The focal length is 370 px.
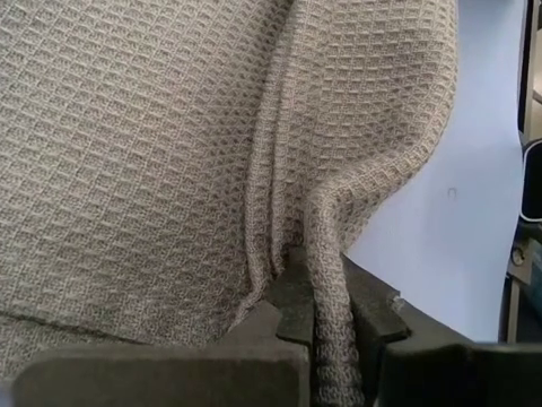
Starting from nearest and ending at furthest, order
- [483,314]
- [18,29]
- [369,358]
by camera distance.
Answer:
[369,358] < [18,29] < [483,314]

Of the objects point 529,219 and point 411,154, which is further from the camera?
point 529,219

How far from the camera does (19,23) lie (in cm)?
8.4

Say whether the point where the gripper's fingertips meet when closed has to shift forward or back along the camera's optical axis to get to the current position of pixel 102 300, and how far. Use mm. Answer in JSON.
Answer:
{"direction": "back", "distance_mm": 26}

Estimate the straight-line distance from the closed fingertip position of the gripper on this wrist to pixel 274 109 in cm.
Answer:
5.0

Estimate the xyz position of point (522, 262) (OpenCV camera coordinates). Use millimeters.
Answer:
(110, 26, 156)

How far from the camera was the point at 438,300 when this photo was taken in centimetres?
13.2

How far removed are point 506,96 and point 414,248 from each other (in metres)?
0.108

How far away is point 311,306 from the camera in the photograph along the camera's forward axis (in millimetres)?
70

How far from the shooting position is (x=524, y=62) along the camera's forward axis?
0.196m

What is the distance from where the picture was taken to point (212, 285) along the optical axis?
9.6 cm

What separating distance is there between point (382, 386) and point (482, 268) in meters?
0.114

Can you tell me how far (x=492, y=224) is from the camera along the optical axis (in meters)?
0.155

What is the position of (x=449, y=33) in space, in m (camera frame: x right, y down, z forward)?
(0.053, -0.050, 0.106)

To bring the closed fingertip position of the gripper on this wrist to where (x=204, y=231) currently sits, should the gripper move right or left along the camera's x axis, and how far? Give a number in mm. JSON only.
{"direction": "left", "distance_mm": 31}

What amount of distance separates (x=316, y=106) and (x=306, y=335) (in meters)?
0.070

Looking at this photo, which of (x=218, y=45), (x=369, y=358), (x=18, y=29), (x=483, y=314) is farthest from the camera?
(x=483, y=314)

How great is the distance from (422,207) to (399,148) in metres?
0.041

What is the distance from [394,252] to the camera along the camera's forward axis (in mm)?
125

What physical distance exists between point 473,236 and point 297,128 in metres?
0.093

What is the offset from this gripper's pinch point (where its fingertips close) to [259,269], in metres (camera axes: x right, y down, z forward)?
(-0.016, -0.002, -0.009)

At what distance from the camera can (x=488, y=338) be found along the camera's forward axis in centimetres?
14.2

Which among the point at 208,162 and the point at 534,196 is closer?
the point at 208,162

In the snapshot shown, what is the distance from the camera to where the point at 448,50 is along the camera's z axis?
0.344 ft

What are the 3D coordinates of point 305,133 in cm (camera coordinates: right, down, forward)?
(1.0, -2.0, 10.8)

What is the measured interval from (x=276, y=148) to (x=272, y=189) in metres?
0.012
